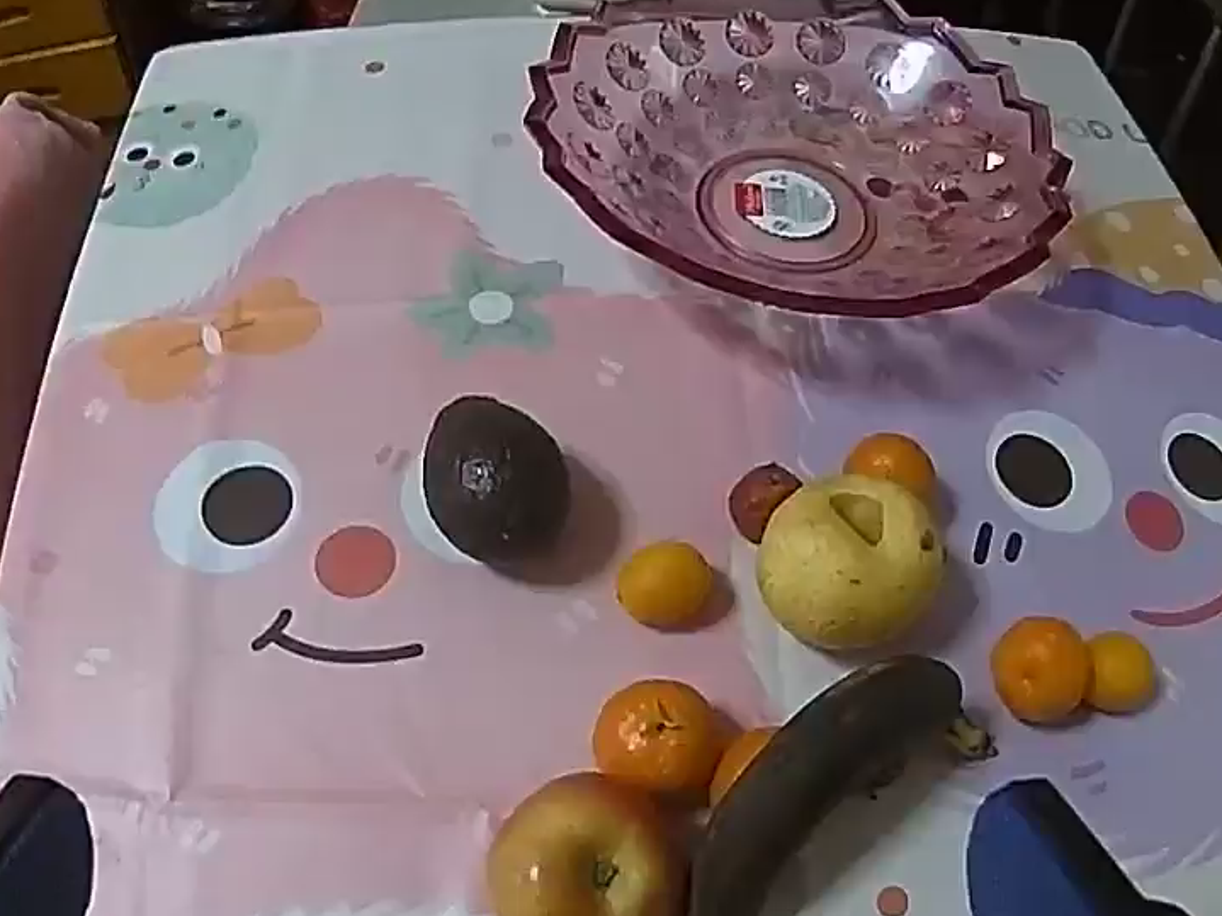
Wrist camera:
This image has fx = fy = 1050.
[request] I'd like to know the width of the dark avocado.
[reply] 6.2 centimeters
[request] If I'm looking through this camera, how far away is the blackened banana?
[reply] 31.6 centimeters
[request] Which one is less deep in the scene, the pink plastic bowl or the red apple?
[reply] the red apple
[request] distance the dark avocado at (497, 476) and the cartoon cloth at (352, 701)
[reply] 10.4 centimeters
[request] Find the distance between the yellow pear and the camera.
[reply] 35.9 centimeters
